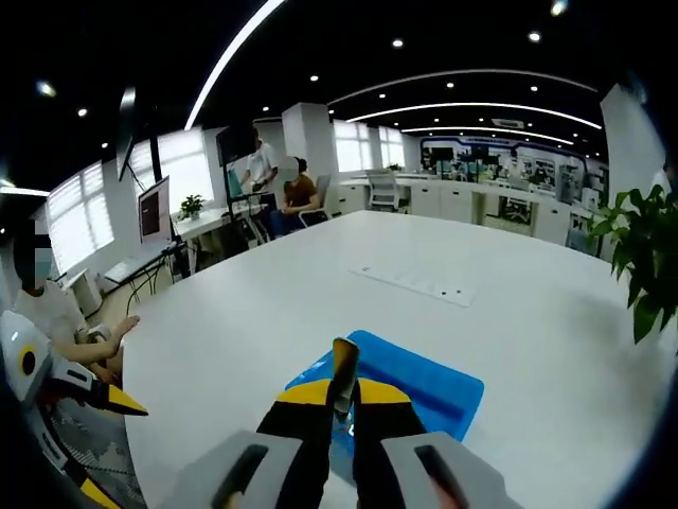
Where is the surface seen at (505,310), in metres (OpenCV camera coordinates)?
(0.300, 0.075, 0.326)

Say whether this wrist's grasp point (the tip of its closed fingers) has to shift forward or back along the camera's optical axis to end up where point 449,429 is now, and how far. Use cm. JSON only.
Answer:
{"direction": "forward", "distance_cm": 4.6}

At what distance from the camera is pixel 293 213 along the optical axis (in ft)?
6.952

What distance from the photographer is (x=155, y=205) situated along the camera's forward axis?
600mm

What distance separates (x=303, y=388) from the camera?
0.286ft

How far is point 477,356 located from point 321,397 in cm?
27.3

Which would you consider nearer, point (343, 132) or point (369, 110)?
point (369, 110)

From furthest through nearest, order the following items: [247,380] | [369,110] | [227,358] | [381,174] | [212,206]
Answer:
[369,110], [212,206], [381,174], [227,358], [247,380]

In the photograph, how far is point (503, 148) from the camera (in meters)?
4.040

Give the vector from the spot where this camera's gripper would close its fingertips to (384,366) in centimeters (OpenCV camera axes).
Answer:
(4.7, 5.7, 12.6)

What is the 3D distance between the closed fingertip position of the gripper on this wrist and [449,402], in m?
0.159

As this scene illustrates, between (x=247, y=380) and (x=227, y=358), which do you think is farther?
(x=227, y=358)

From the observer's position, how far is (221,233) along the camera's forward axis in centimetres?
249.2

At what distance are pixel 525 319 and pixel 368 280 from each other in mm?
339

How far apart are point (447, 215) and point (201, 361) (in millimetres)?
2569

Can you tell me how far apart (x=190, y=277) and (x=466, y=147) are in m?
6.596

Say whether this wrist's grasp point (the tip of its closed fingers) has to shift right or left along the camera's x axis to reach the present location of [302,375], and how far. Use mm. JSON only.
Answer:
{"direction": "left", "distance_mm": 45}

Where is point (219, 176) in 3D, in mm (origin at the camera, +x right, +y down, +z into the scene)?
(-2459, -1862, 3751)

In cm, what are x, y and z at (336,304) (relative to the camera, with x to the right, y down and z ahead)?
(-1.1, 6.7, 41.9)

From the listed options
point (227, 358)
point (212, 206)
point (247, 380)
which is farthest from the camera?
point (212, 206)

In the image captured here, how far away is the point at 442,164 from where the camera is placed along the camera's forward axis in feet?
14.031

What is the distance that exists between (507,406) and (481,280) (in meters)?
0.311

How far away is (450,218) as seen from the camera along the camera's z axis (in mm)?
2272

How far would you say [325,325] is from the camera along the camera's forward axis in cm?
36.8

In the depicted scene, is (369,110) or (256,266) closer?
(256,266)

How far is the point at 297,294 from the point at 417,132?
6916 mm

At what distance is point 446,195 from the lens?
2208 millimetres
